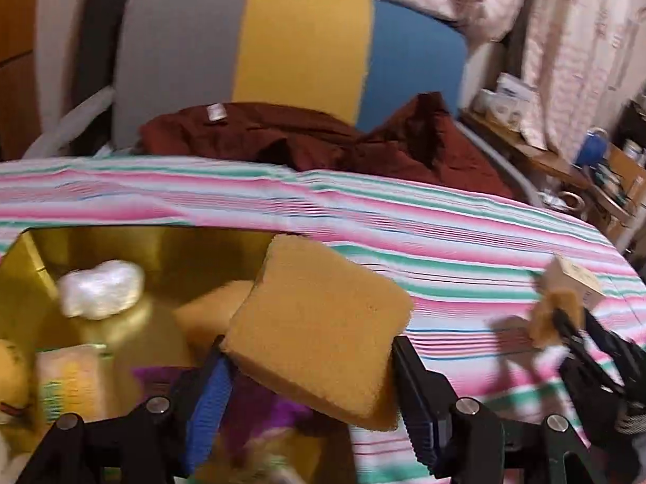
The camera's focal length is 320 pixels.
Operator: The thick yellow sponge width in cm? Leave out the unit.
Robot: 5.4
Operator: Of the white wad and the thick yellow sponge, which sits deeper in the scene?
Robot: white wad
